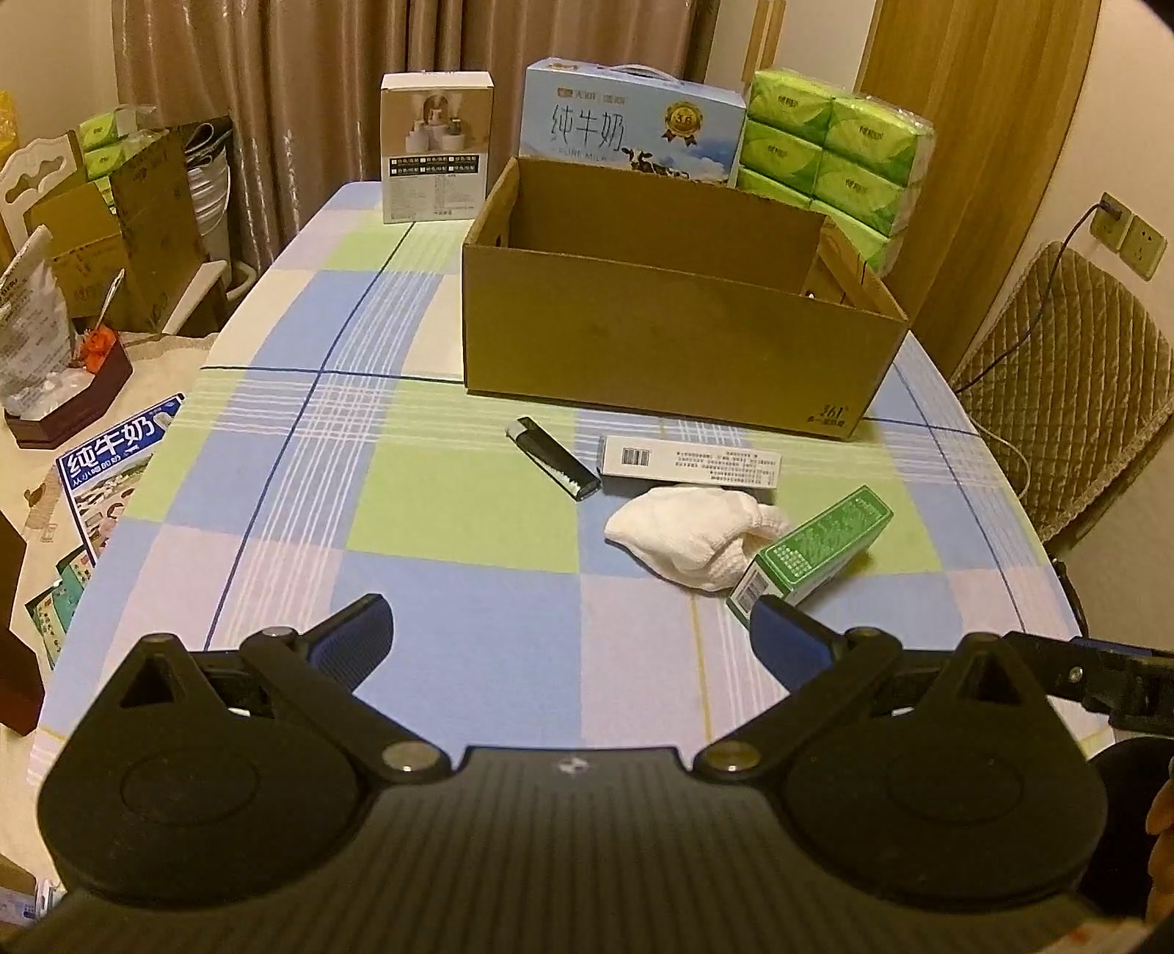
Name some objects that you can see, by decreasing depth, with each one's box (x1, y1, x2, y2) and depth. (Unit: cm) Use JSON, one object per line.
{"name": "brown curtain", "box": [113, 0, 714, 269], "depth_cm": 112.9}
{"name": "green tissue pack", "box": [736, 168, 812, 209], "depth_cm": 73.2}
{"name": "green tissue pack", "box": [740, 121, 823, 195], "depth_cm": 65.7}
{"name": "green tissue pack", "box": [809, 200, 904, 277], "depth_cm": 63.1}
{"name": "green tissue pack", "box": [747, 70, 839, 145], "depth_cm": 59.2}
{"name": "green tissue pack", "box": [814, 150, 919, 236], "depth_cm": 58.9}
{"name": "blue milk carton box", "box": [519, 58, 745, 186], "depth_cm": 56.8}
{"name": "small white box", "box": [380, 71, 493, 224], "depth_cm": 54.0}
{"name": "green tissue pack", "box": [824, 96, 935, 186], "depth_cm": 52.4}
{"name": "small white box", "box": [598, 435, 781, 489], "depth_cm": 35.9}
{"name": "open brown cardboard box", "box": [463, 158, 909, 438], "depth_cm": 35.2}
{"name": "white cloth", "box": [604, 486, 787, 591], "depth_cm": 30.4}
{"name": "green box", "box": [726, 486, 893, 627], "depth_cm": 29.0}

